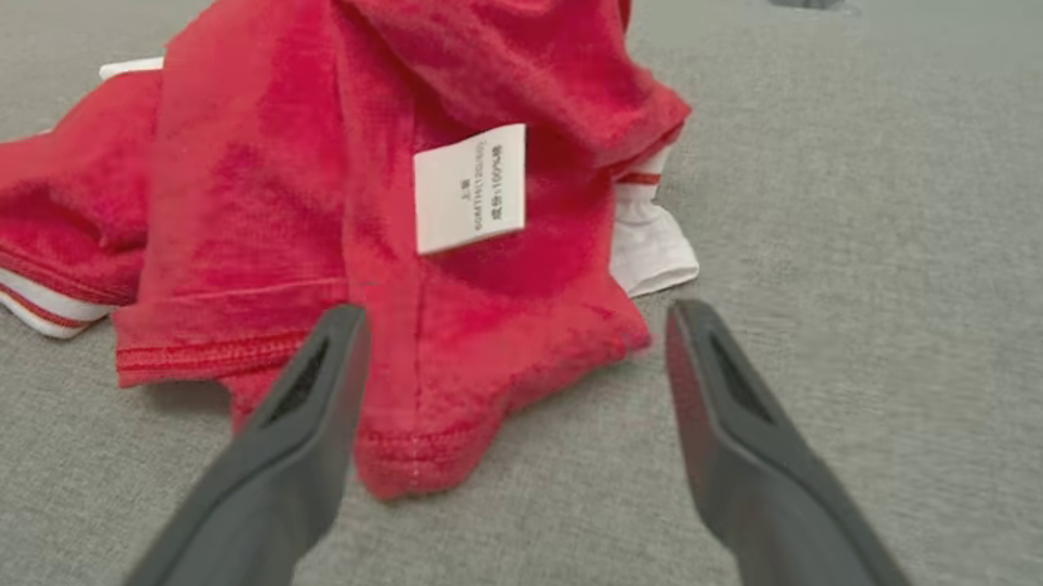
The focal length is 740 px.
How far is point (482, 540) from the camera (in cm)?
16.8
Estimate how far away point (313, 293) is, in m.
0.176
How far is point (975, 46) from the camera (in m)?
0.320
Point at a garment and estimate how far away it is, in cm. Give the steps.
Position in the image: (201, 211)
Edges: (122, 384), (623, 42)
Size in pixels = sqrt((623 - 122)**2 + (384 - 42)**2) = 607 px
Actual size ~ 15.2 cm
Depth = focal length * actual size / size in pixels = 740 * 15.2 / 607 = 18.5 cm
